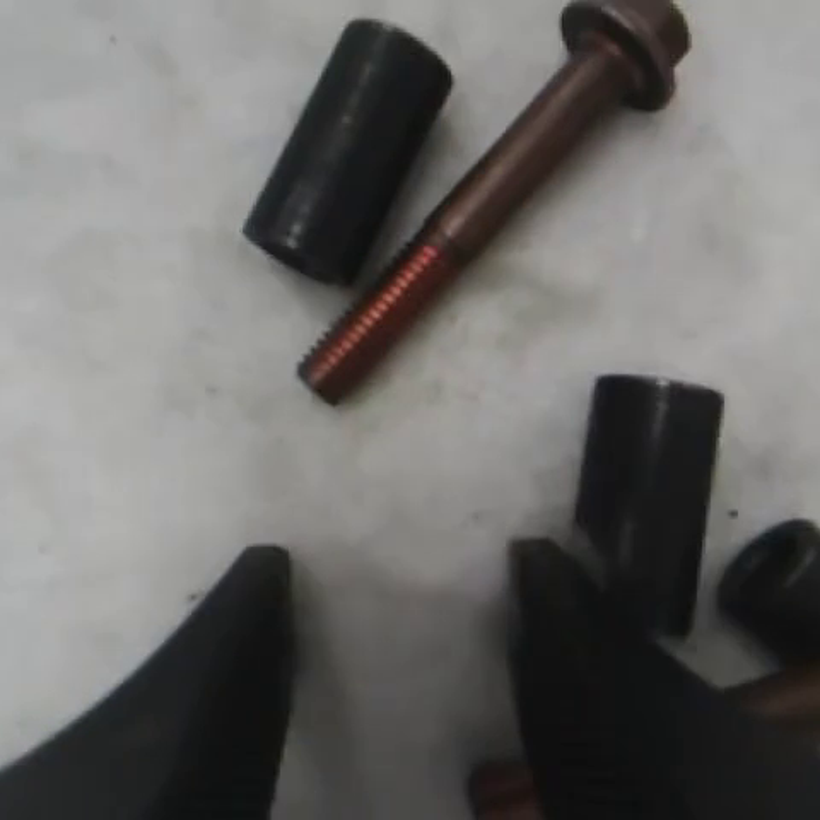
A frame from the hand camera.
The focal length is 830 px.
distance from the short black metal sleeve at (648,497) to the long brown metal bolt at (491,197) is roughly 0.048 meters
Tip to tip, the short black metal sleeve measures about 0.031 meters.
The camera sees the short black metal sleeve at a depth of 0.116 meters.
